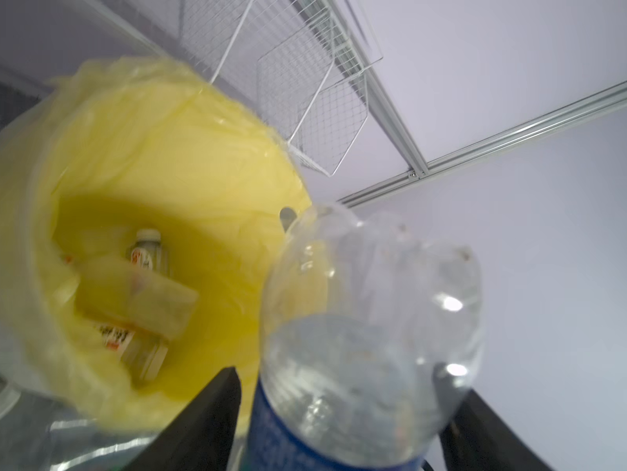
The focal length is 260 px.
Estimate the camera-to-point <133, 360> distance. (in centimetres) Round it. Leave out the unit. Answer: 33
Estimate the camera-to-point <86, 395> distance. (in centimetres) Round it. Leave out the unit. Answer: 13
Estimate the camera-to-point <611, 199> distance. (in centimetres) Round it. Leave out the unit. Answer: 51
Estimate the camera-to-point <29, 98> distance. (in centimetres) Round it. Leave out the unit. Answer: 39
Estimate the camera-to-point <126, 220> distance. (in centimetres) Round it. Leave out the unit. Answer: 39
